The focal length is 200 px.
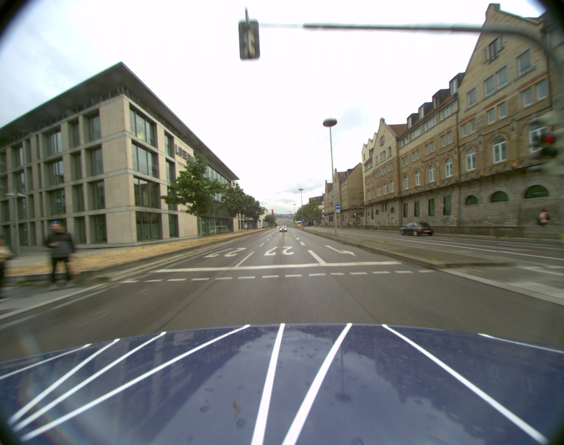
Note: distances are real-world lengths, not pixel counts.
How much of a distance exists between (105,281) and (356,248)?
39.8 feet

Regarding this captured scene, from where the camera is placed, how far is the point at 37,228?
25.9 meters

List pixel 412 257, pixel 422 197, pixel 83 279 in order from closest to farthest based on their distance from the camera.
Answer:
pixel 83 279, pixel 412 257, pixel 422 197

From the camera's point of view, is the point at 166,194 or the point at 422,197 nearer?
the point at 166,194

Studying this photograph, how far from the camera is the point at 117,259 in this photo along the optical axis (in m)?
9.08

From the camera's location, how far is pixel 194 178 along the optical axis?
22.4 metres

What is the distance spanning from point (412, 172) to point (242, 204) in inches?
1140

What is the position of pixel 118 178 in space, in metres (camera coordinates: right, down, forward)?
(-16.30, -4.57, 19.59)

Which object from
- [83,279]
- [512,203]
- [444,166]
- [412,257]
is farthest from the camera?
[444,166]

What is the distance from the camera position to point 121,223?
19.6 meters

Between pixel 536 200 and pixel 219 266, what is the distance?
24.8 meters

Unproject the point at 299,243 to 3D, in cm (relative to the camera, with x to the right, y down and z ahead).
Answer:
(150, 166, 1768)

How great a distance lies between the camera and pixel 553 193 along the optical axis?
15.0m

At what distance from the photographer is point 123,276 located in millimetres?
6550

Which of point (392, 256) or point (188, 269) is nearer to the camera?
point (188, 269)

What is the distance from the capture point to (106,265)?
754cm

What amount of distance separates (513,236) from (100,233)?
124 ft

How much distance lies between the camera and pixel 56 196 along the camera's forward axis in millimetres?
25461

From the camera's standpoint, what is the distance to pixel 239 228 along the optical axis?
63.1 meters

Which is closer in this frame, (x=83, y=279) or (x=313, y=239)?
(x=83, y=279)

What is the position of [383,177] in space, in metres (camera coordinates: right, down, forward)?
(20.21, -9.49, 40.05)

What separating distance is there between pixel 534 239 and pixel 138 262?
2284cm

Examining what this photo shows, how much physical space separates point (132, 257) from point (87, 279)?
138 inches
